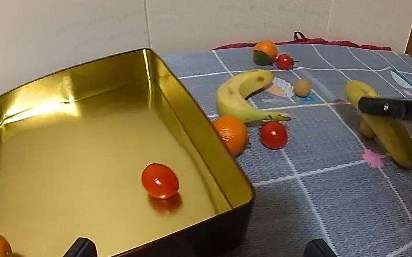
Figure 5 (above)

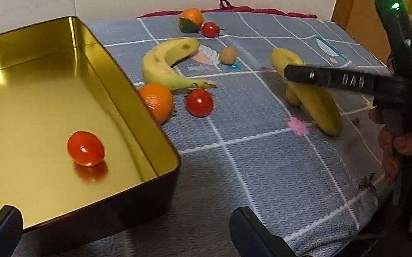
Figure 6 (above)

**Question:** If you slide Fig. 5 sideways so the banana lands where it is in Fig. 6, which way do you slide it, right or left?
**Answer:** left

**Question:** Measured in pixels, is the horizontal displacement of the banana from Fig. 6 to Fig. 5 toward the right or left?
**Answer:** right

